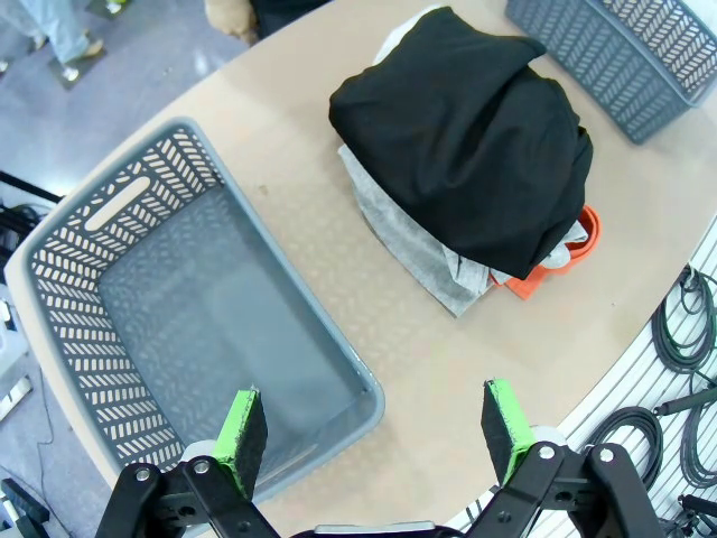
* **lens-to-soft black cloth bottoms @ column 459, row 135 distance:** 0.29 m
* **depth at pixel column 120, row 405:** 0.32 m
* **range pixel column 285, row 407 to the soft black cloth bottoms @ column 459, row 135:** 0.30 m
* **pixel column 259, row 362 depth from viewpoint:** 0.40 m
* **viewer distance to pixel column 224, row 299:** 0.41 m
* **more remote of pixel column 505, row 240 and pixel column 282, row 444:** pixel column 282, row 444
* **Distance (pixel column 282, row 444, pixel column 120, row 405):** 0.17 m
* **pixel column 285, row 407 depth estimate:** 0.39 m
